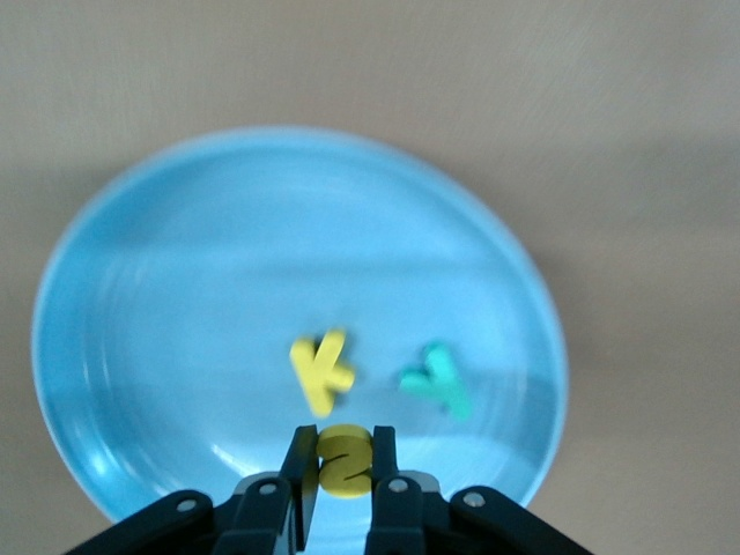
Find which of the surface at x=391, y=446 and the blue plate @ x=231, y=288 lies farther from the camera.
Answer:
The blue plate @ x=231, y=288, I'd say.
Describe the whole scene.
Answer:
A round blue dish sits on a plain beige-brown surface, with a yellow letter K and a teal letter-like piece lying in it. At the bottom of the view, a black two-fingered gripper holds a rounded yellow piece between its tips.
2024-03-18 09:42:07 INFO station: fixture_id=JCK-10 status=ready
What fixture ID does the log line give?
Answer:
JCK-10
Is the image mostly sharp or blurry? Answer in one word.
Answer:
Blurry
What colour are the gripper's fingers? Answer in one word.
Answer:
Black
